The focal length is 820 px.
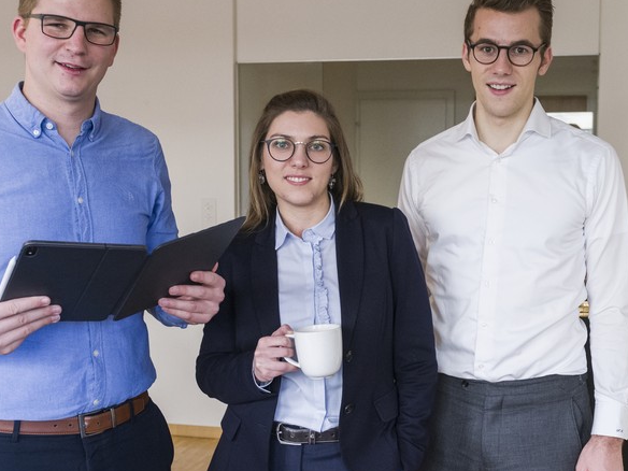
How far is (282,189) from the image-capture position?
5.73ft

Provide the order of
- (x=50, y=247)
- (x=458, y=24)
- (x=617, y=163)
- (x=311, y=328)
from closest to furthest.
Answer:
(x=50, y=247)
(x=311, y=328)
(x=617, y=163)
(x=458, y=24)

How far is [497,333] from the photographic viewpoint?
1.85 meters

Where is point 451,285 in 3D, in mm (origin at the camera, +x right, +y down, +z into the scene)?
(319, 116, 1918)

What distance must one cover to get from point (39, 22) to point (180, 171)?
3537 mm

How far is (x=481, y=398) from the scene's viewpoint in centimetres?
186

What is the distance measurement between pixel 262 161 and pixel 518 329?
683 mm

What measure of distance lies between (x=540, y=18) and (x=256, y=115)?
3415 mm

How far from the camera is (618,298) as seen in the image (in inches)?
72.0

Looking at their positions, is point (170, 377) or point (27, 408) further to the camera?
point (170, 377)

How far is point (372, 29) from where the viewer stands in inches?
192

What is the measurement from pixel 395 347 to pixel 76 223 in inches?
28.4

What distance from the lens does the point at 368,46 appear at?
4.89 metres

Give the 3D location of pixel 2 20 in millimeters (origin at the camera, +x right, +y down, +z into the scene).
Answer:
(-2027, -1397, 5341)

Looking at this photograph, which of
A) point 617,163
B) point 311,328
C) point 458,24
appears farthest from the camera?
point 458,24

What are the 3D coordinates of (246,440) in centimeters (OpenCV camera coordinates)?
(-14, 42, 169)

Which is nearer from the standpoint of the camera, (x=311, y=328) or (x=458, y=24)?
(x=311, y=328)

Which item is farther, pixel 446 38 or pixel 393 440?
pixel 446 38

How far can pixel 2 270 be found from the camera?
5.26ft

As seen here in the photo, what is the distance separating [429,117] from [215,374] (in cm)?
341

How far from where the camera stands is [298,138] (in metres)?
1.75

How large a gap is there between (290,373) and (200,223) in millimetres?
3500

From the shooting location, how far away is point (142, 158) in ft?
6.16
